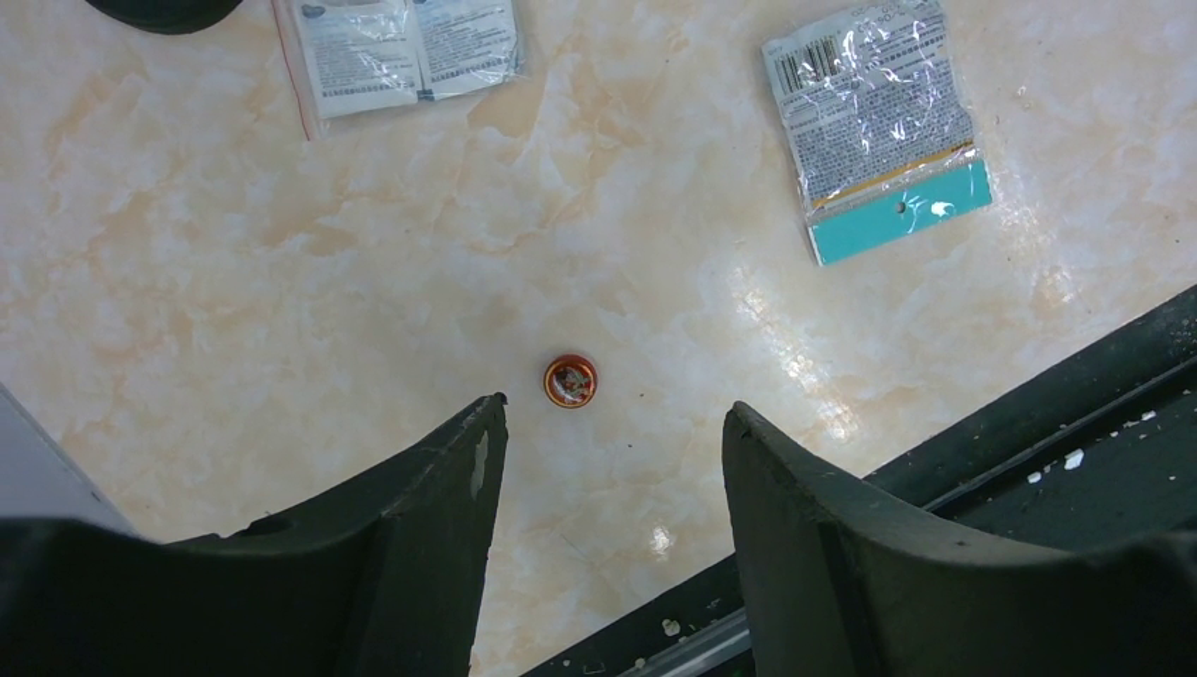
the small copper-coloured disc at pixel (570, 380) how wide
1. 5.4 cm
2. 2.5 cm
2
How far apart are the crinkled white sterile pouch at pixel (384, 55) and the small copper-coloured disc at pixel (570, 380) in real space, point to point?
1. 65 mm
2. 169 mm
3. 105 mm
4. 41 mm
2
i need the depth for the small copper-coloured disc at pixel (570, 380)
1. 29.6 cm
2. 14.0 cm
1
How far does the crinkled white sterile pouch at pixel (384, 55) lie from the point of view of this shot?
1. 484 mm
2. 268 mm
2
